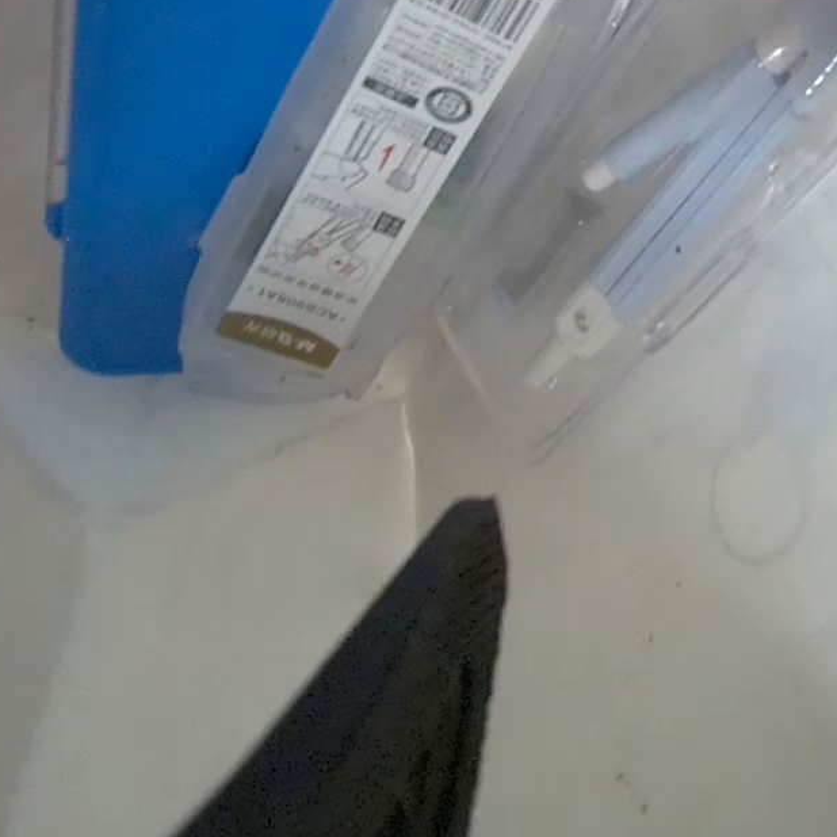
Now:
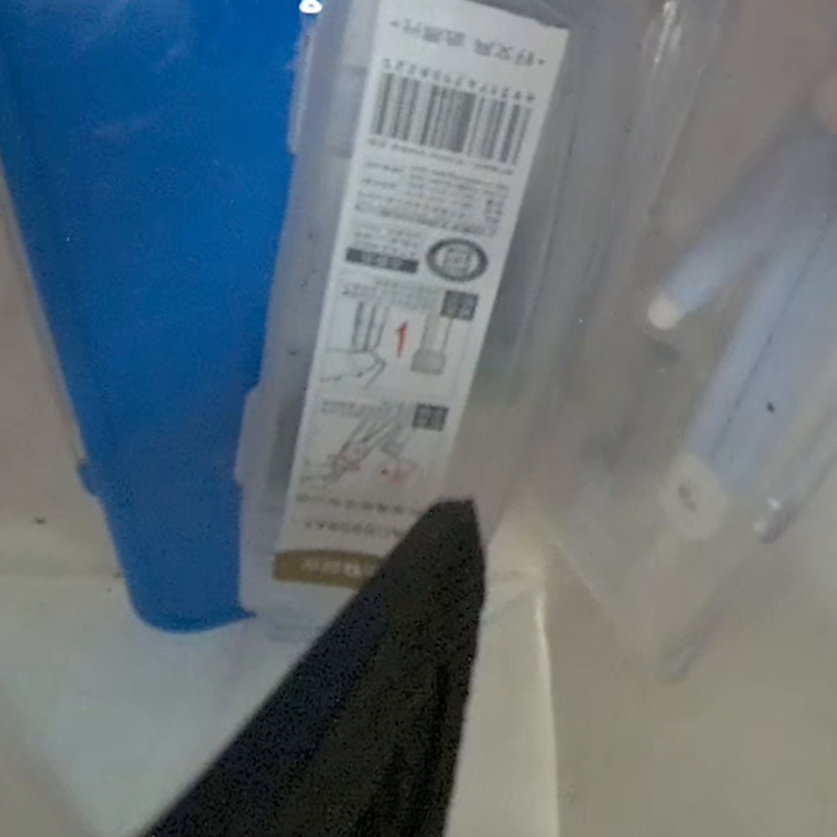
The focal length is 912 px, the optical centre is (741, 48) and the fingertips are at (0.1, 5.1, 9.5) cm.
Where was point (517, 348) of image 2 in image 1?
[473, 185]
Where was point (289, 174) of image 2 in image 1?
[326, 6]
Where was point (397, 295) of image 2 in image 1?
[393, 122]
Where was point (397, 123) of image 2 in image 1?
out of view
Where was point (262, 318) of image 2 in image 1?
[265, 116]
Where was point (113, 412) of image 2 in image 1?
[105, 166]
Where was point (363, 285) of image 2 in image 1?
[369, 108]
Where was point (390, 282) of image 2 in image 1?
[391, 110]
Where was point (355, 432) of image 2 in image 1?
[324, 225]
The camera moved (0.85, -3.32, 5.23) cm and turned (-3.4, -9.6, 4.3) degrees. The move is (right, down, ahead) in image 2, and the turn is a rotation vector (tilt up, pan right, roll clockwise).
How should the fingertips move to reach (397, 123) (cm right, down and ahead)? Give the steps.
In image 1: out of view, so can't triangulate
Depth ≈ 12.0 cm
Right of the camera = (x - centre x) × depth / focal length = (397 - 741) × 12.0 / 912 = -4.5 cm
Down from the camera = (y - centre y) × depth / focal length = (123 - 48) × 12.0 / 912 = 1.0 cm
Offset = (right, down, depth) - fingertips = (-4.5, 1.0, 12.0) - (0.1, 5.1, 9.5) = (-4.6, -4.1, 2.5) cm
Would closing now pinch that exact spot? no
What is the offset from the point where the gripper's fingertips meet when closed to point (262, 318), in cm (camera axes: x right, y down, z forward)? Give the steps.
In image 1: (265, 116)
Lens distortion: small
With the camera's turn undone = (265, 116) rotated by (3.4, 9.6, -4.3) degrees = (450, 86)
Disparity in y = 86 - 318 = -232 px
Pixels from centre = 86 - 48 = 38 px
Depth = (focal length × move down - pixels from centre × move ahead) / disparity = (912 × (-3.32) - 38 × 5.23) / (-232) = (-3027.84 - 198.74) / (-232) = -3226.58 / (-232) = 13.9 cm
Right of the camera ≈ -7.3 cm
Down from the camera ≈ 3.9 cm
Offset = (right, down, depth) - fingertips = (-7.3, 3.9, 13.9) - (0.1, 5.1, 9.5) = (-7.4, -1.2, 4.4) cm
Would closing now pinch that exact spot? no
